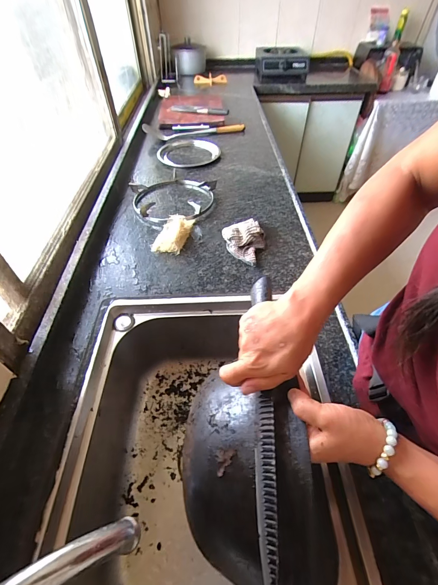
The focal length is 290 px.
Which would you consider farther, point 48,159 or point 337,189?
point 337,189

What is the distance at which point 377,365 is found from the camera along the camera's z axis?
336 millimetres

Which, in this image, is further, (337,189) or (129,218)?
(337,189)

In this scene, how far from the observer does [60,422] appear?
0.42 metres

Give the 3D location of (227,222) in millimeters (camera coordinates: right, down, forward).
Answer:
(23, -181, 754)

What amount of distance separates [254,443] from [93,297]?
0.44 meters

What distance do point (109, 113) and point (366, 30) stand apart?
1920 mm

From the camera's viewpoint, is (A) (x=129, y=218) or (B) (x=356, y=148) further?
(B) (x=356, y=148)

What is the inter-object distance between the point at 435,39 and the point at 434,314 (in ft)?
8.74

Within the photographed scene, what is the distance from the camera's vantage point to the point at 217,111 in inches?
49.95

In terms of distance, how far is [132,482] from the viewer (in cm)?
53.9

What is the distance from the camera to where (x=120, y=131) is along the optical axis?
1142 mm

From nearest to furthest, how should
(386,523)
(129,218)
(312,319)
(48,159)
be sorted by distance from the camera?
(312,319)
(386,523)
(129,218)
(48,159)

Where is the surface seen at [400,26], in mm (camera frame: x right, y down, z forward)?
(1143, -1675, 1835)

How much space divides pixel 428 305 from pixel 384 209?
0.417ft

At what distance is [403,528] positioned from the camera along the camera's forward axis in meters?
0.34

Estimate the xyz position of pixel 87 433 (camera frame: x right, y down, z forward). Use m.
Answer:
(-0.199, 0.213, 0.439)

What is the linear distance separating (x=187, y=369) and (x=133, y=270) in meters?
0.26

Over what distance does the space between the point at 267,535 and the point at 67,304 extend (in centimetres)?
48.0

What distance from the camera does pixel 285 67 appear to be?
5.559ft

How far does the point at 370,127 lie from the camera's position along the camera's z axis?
181.3 cm

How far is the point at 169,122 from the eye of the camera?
4.074 ft

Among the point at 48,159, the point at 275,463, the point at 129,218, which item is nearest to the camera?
the point at 275,463
